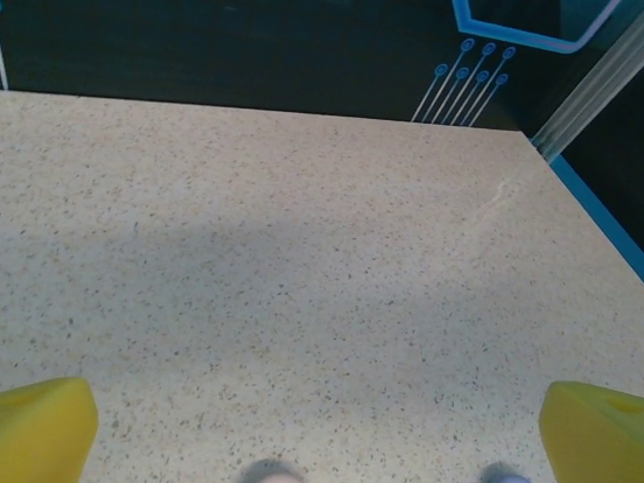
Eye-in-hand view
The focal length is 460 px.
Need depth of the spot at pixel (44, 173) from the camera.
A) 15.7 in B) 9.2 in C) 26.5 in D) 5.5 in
A
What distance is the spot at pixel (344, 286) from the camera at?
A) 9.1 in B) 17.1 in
B
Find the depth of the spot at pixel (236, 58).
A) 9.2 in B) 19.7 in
B
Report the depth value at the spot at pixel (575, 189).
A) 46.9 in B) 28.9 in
B
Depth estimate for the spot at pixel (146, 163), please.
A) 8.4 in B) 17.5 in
B
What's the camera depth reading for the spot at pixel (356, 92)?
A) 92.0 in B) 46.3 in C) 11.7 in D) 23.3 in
D
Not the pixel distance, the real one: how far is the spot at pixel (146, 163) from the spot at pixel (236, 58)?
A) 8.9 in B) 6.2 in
B
